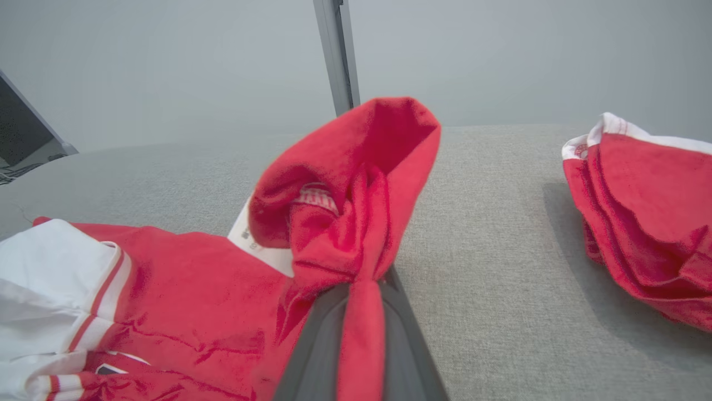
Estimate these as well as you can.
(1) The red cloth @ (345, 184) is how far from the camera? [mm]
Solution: 96 mm
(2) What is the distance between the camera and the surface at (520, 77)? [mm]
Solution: 552 mm
